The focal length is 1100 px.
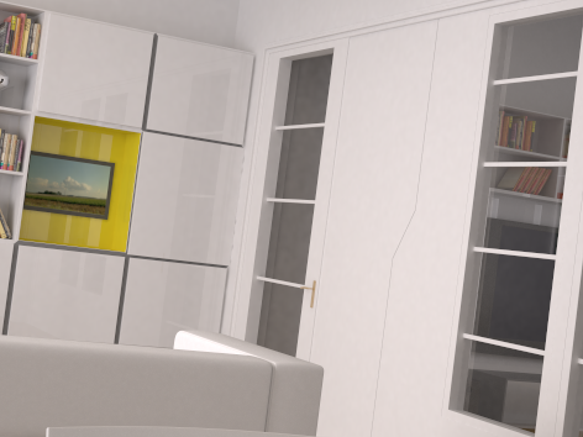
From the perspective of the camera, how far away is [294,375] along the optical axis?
337 cm

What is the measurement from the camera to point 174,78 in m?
7.22

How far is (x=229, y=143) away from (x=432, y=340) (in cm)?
259

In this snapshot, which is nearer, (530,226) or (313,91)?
(530,226)

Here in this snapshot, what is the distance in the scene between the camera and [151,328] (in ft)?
23.7

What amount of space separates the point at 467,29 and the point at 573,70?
779 mm

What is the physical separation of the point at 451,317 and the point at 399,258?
548 millimetres

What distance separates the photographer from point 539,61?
501 centimetres

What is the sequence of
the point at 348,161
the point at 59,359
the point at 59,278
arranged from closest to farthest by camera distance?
the point at 59,359, the point at 348,161, the point at 59,278

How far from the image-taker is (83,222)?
7.27 meters

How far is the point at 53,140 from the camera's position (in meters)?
7.15

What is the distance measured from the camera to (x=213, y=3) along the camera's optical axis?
7752 mm

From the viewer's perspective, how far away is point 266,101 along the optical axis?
7266 mm

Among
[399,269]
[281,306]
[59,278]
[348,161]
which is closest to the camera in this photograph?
[399,269]

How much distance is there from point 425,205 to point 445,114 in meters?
0.47

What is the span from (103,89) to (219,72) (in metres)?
0.83

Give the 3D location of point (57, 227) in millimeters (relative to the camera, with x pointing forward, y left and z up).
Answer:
(7186, 1552, -62)

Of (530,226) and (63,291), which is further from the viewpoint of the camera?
(63,291)

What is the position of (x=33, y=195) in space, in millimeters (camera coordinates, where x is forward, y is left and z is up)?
(7093, 1688, 150)

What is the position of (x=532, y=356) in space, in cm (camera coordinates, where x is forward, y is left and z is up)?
(482, -104, -60)

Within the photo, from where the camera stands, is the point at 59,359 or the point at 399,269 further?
the point at 399,269

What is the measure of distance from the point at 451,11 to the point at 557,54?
31.3 inches

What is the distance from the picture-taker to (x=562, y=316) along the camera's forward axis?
4.63 meters
